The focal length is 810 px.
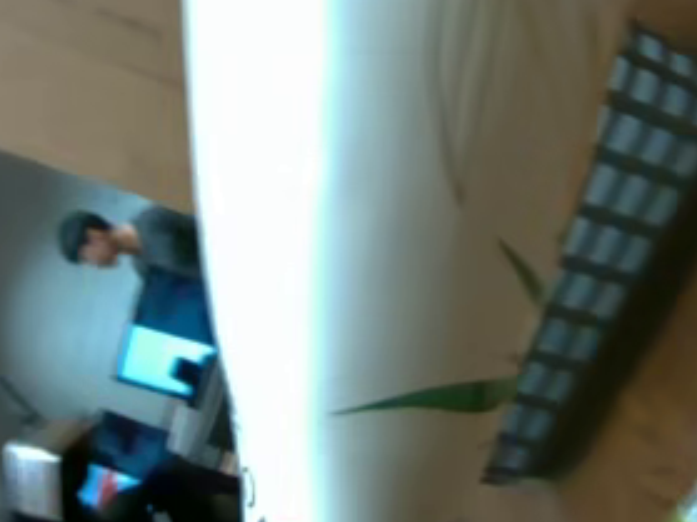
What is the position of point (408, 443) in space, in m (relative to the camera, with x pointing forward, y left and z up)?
(0.066, -0.005, -0.015)

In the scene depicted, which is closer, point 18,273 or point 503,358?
point 503,358

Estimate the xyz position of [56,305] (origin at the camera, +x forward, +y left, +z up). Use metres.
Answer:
(4.121, 1.486, -0.230)

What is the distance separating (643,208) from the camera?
0.512 metres

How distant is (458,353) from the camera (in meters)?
0.066

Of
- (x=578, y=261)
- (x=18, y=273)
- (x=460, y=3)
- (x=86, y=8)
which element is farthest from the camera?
(x=18, y=273)

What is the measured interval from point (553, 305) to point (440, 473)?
0.494 meters

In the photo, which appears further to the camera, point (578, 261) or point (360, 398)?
point (578, 261)

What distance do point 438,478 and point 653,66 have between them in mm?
472

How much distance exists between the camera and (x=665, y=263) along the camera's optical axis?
1.769 feet

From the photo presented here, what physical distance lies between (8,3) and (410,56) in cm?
88.0

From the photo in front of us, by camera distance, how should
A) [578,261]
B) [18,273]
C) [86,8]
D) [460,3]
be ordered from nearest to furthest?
[460,3], [578,261], [86,8], [18,273]

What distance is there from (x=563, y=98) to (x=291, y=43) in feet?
0.072

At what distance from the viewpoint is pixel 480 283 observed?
0.213ft

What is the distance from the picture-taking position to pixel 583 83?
6.6 cm

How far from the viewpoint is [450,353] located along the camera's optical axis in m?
0.065

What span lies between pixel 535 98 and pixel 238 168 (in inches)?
0.99

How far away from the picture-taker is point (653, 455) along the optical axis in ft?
1.727

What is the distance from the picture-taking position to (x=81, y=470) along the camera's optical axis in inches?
17.04

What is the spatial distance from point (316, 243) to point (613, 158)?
467 mm

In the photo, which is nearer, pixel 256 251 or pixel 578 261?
pixel 256 251

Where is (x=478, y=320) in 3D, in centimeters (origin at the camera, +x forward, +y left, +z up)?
(6.6, -1.1, -0.5)

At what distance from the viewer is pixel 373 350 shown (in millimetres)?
64
